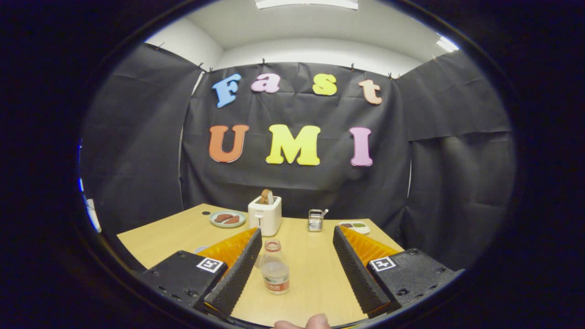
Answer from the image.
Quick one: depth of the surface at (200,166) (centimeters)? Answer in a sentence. The distance from the camera to the surface at (200,166) is 98.5cm.
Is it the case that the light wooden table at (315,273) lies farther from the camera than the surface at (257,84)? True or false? False.
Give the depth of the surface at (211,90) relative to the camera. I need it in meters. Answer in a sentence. Along the camera's viewing axis, the surface at (211,90) is 1.076m out.
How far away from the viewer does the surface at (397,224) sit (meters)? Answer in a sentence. Relative to the camera, the surface at (397,224) sits at a depth of 0.875m.
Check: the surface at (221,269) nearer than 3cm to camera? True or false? False.
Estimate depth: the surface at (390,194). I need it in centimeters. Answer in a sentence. From the lens, the surface at (390,194) is about 88.8cm away.
